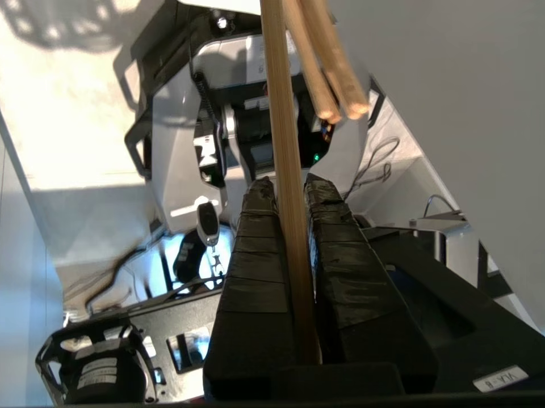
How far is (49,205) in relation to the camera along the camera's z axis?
3.523ft

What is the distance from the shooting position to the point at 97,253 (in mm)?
1358

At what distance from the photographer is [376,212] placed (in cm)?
168.3

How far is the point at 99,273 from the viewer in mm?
1485

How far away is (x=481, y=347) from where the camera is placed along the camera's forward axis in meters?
0.308

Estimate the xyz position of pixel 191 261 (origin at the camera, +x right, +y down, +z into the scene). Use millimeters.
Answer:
(-330, 230, 1460)

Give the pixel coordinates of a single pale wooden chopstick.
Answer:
(287,170)

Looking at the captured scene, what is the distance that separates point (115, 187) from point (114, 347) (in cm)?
78.3

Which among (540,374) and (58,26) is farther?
(58,26)

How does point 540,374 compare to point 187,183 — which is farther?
point 187,183

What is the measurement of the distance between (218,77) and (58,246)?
3.119 ft

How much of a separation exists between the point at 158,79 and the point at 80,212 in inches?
27.67

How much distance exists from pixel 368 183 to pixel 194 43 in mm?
1104

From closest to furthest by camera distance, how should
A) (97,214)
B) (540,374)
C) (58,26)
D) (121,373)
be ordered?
(540,374) < (121,373) < (58,26) < (97,214)

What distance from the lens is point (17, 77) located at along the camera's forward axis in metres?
0.766

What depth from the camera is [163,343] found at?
443mm

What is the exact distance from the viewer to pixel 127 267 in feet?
4.950

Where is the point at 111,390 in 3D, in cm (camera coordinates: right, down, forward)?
(-16.5, 19.1, 36.7)
